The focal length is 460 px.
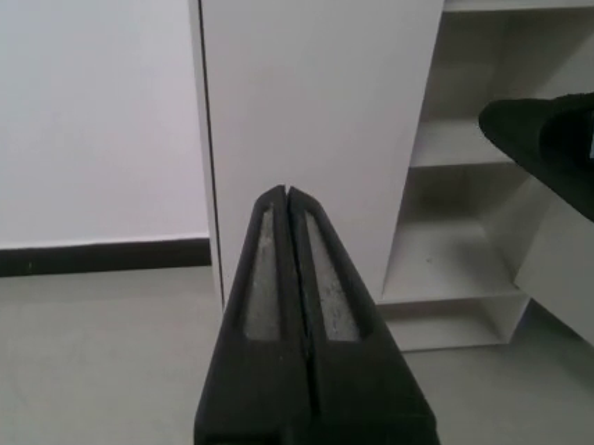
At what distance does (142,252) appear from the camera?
0.653 meters

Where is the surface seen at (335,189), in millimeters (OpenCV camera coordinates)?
(34, -31, 430)

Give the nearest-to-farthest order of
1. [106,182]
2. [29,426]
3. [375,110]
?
[375,110] → [29,426] → [106,182]

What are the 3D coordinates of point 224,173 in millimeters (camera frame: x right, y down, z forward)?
(-66, -43, 397)

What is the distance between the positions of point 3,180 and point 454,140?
1.877 ft

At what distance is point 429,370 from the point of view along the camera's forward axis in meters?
0.600

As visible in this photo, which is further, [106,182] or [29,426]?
[106,182]

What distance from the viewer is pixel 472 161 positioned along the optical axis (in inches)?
19.64

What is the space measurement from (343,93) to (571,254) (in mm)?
309

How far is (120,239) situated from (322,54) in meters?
0.431

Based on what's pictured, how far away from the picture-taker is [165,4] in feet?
1.604

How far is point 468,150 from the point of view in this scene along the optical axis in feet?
1.679

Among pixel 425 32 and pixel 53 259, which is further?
pixel 53 259

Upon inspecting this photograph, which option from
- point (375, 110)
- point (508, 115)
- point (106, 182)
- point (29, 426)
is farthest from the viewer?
point (106, 182)

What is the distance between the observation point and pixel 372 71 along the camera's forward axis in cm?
36.9

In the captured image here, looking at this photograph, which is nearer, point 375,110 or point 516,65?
point 375,110

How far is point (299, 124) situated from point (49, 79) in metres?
0.334

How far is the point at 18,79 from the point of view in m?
0.501

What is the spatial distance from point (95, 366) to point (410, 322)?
42.0cm

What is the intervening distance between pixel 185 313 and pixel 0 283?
0.291m

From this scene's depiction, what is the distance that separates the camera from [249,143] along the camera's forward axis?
0.385 meters

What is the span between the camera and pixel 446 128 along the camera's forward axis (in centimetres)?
55.5

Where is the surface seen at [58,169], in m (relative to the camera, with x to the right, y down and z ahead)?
(-0.317, -0.070, 0.568)
